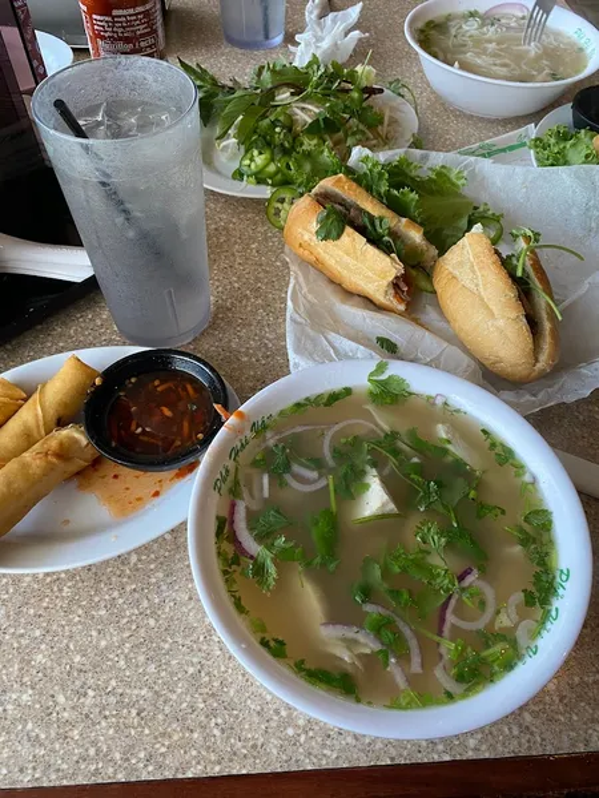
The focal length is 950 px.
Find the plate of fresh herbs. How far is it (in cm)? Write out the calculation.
Location: (294, 123)
Endpoints: (204, 138), (411, 107)
Span in the image = √((411 - 204)² + (138 - 107)²) = 209 px
Actual span ≈ 17.3 cm
Depth = focal length · actual span / span in the image = 950 · 17.3 / 209 = 78.6 cm
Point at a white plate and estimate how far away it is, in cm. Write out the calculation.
Location: (248, 190)
Endpoints: (205, 177), (415, 116)
Span in the image = √((415 - 205)² + (177 - 116)²) = 219 px
Actual span ≈ 18.1 cm
Depth = focal length · actual span / span in the image = 950 · 18.1 / 219 = 78.5 cm
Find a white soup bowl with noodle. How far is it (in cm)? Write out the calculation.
Location: (284, 672)
Endpoints: (204, 460), (575, 640)
Span in the image = √((575 - 204)² + (640 - 460)²) = 412 px
Actual span ≈ 21.4 cm
Depth = focal length · actual span / span in the image = 950 · 21.4 / 412 = 49.3 cm
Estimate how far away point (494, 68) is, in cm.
85.6
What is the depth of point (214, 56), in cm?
94.8
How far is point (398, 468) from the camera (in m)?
0.548
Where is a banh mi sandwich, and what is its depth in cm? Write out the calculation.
Location: (499, 306)
Endpoints: (458, 241), (543, 374)
Span in the image = √((543 - 458)² + (374 - 241)²) = 158 px
Actual span ≈ 10.2 cm
Depth = focal length · actual span / span in the image = 950 · 10.2 / 158 = 61.3 cm
